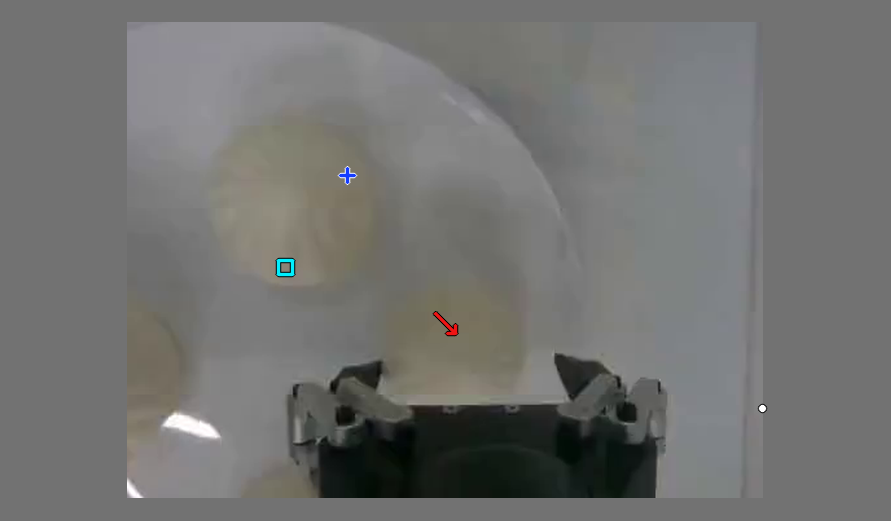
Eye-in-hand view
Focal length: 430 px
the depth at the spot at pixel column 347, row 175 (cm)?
22.6
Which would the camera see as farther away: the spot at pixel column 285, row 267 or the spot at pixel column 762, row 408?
spot at pixel column 762, row 408
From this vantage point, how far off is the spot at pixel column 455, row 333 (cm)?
24.5
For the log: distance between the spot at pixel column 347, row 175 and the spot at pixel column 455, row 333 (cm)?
10.5
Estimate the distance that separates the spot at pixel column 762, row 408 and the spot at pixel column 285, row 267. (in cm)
32.8
